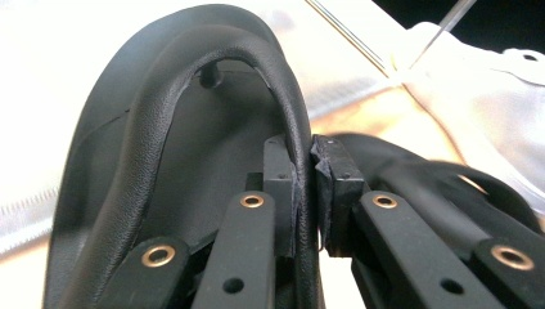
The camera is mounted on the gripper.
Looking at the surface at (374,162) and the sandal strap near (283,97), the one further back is the surface at (374,162).
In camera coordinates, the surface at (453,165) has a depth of 22.1 centimetres.
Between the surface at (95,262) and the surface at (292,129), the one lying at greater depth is the surface at (292,129).
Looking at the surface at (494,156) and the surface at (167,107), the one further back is the surface at (494,156).
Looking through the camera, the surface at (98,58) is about 24.2 centimetres away.
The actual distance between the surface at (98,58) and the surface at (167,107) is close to 20.9 centimetres.
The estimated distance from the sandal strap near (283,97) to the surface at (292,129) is 1.2 centimetres.
